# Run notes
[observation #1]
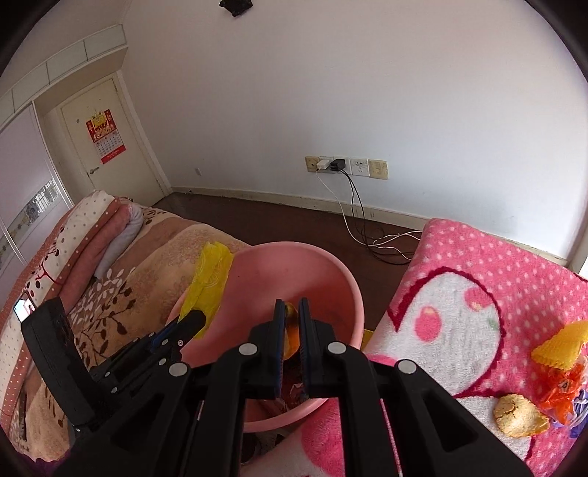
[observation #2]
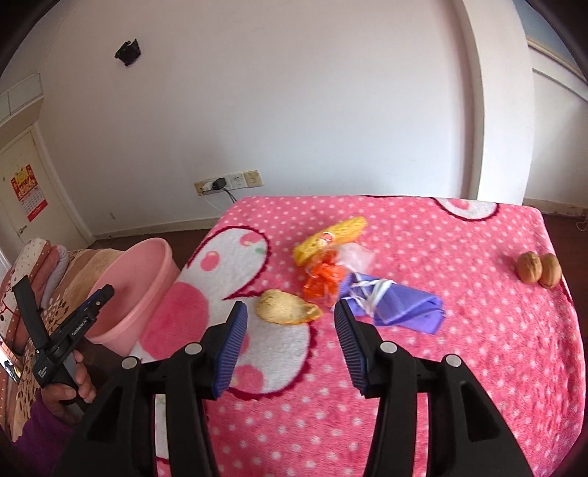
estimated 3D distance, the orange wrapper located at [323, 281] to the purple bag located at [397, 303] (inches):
3
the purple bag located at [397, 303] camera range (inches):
6
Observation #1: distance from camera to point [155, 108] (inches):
64
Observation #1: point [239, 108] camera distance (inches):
43
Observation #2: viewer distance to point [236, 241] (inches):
12
